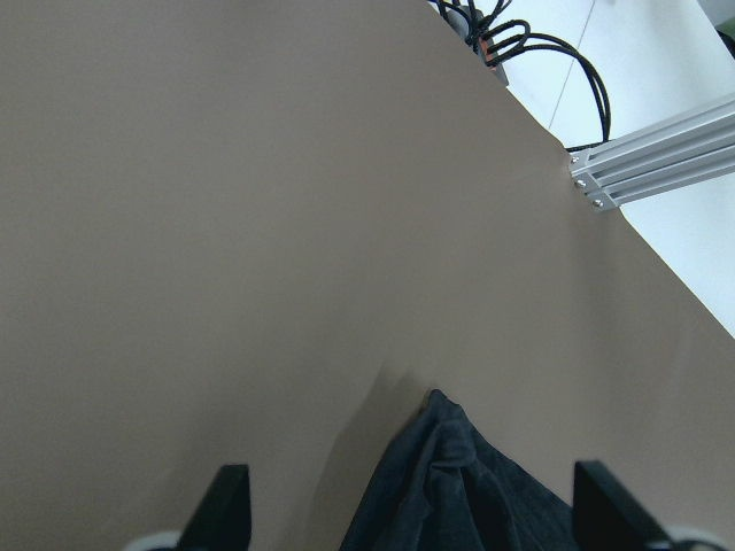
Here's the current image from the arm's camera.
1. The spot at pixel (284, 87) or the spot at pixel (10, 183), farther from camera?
The spot at pixel (284, 87).
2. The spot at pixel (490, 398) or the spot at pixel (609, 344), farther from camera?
The spot at pixel (609, 344).
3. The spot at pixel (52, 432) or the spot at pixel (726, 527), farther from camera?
The spot at pixel (726, 527).
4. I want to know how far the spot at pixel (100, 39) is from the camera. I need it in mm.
Approx. 326 mm.
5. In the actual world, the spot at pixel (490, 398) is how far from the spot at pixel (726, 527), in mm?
Approx. 411 mm.
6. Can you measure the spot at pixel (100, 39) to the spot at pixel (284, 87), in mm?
Approx. 122 mm.
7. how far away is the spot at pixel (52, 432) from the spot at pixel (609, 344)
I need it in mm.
Approx. 506 mm.
